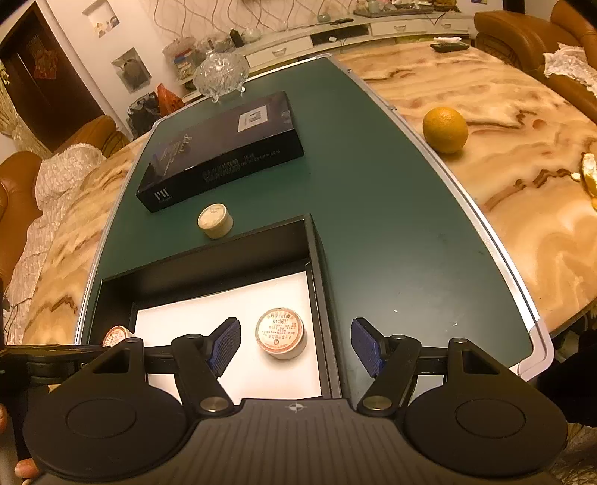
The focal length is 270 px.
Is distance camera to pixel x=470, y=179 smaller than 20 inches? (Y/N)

Y

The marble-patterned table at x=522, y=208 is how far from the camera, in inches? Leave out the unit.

9.6

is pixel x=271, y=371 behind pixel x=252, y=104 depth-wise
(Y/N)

N

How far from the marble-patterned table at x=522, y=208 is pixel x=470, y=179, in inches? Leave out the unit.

3.1

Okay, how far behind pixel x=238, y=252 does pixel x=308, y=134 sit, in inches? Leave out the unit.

6.0

